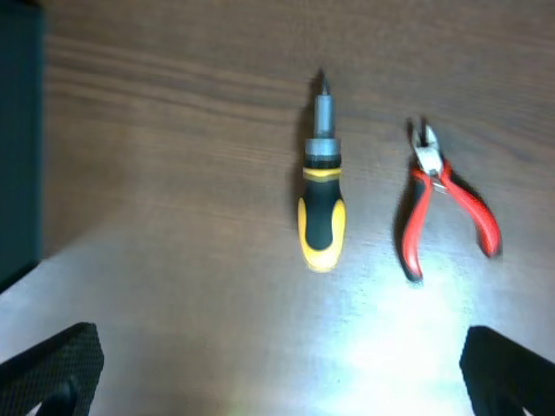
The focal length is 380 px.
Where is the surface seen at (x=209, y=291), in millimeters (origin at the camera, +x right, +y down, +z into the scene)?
(-52, 65, 291)

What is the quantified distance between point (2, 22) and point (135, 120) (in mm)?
83

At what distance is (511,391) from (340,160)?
17.3 cm

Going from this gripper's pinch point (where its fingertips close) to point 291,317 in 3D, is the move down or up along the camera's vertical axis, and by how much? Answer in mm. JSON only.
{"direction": "down", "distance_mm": 52}

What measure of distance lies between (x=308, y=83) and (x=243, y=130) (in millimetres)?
51

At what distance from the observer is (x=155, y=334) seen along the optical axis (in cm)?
30.8

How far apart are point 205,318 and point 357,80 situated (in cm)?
21.1

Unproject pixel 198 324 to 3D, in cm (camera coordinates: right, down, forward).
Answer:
(-6.3, 9.4, 30.2)

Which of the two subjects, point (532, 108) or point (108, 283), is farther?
point (108, 283)

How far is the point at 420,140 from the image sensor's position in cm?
24.1

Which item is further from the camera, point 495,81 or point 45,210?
point 45,210

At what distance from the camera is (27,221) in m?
0.263

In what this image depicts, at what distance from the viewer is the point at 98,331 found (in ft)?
1.016

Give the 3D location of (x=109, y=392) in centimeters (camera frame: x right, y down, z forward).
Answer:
(-14.9, 16.4, 33.3)

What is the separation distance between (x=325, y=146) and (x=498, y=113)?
0.115m

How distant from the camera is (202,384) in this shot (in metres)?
0.324

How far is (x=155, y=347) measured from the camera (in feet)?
1.026

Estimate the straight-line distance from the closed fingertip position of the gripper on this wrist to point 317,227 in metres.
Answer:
0.146

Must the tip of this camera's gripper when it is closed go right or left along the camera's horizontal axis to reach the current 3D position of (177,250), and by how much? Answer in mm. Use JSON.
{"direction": "left", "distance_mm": 75}

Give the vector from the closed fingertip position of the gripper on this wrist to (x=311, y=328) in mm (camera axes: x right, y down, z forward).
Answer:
(27, 62, 204)

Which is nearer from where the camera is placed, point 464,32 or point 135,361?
point 464,32

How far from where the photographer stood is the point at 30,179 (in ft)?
0.834

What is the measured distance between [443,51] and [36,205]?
292mm

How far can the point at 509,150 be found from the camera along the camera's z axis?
0.243m

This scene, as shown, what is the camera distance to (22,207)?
0.253 meters

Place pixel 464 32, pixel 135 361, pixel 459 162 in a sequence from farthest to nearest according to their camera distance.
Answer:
pixel 135 361 → pixel 459 162 → pixel 464 32

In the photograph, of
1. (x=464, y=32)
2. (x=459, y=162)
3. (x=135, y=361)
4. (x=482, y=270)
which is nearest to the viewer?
(x=464, y=32)
